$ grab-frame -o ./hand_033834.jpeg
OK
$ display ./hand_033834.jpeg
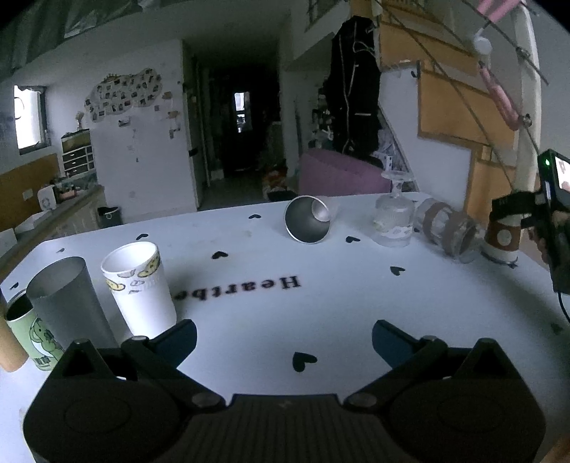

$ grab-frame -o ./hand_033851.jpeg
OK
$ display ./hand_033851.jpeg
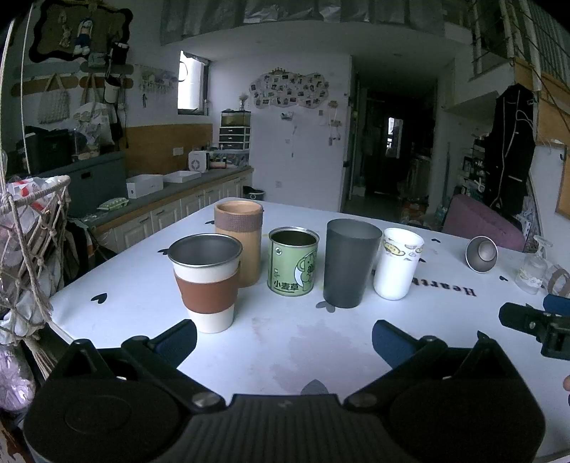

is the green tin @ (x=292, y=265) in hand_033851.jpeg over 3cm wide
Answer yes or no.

Yes

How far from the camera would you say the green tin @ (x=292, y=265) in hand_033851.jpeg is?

Approx. 37cm

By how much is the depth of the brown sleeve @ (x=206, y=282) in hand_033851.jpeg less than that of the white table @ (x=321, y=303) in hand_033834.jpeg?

5cm

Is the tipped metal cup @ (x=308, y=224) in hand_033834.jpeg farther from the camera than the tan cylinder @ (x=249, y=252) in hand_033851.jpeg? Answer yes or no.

Yes

